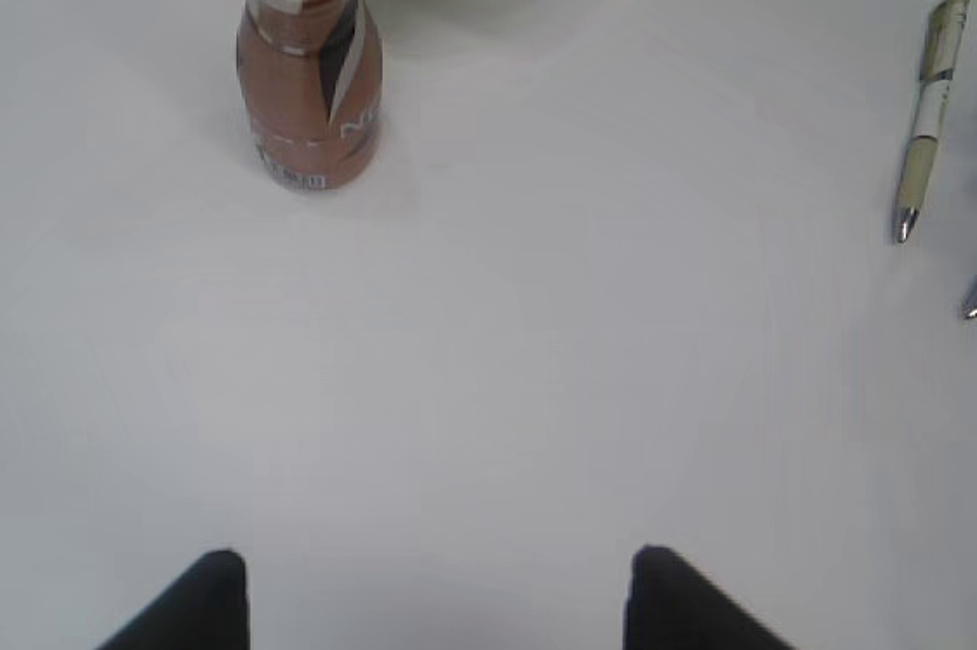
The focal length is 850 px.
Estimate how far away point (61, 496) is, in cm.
36.3
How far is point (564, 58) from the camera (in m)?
0.42
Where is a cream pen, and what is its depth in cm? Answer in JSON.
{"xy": [920, 127], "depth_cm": 43.0}
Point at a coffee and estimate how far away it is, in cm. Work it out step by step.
Position in the image: (310, 84)
Opposite edges: (242, 93), (381, 93)
Size in the image = 381 − 242 = 139 px
True size ≈ 5.4 cm
Distance from the camera = focal length × true size / size in the image = 850 × 5.4 / 139 = 33.0 cm
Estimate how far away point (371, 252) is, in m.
0.40
